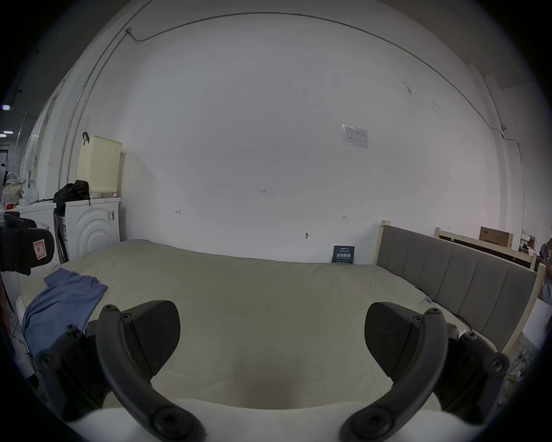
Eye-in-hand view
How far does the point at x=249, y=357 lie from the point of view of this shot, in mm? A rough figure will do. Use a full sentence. The point at x=249, y=357 is at a depth of 330 millimetres.
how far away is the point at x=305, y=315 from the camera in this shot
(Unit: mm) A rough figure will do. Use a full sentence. In camera coordinates, the point at x=305, y=315 has a depth of 532 millimetres.
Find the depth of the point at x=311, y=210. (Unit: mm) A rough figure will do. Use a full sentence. Relative to the camera, the point at x=311, y=210 sits at a depth of 1142 millimetres.
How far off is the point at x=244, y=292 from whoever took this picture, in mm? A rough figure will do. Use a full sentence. From the lens, the point at x=244, y=292 is about 659 millimetres away.
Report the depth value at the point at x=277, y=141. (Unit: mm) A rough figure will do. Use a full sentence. The point at x=277, y=141 appears at a camera distance of 1078 millimetres.
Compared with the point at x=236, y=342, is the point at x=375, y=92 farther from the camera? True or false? true
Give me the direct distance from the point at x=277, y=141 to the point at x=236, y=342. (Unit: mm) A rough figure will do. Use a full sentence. As the crow flies, the point at x=277, y=141 to the point at x=236, y=342 is 1143 millimetres.
